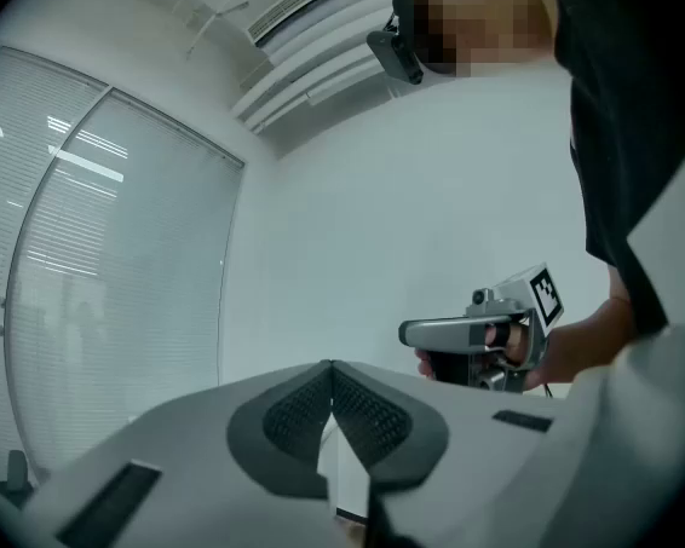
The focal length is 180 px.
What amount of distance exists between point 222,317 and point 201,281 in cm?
22.8

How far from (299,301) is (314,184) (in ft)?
2.487

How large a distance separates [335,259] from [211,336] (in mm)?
792

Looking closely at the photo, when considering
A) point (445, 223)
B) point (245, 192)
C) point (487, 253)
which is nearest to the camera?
point (487, 253)

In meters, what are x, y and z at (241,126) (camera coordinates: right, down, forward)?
(-0.769, -1.164, 1.054)

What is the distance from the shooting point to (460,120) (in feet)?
2.332

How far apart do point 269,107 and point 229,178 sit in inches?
24.21

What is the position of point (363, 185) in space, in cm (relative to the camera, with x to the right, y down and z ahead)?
(12.0, -47.5, 92.4)

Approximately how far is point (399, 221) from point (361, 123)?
0.803 metres

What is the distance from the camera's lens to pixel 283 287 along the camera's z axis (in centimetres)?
107.3

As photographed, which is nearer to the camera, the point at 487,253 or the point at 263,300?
the point at 487,253

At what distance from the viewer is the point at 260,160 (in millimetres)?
1218

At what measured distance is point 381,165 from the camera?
0.893 metres

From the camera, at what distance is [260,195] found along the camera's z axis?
1196mm

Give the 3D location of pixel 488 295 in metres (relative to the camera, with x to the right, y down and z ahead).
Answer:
(0.177, 0.027, 0.193)

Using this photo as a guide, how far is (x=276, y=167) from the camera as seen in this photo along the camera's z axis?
1371 millimetres

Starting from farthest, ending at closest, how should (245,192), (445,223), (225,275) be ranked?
1. (245,192)
2. (225,275)
3. (445,223)

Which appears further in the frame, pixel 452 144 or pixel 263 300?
pixel 263 300

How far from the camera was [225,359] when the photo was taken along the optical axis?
0.832 m

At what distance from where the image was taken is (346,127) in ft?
3.502

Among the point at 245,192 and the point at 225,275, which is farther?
the point at 245,192

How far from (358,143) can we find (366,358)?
3.962 ft

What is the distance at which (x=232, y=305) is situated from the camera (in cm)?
93.1
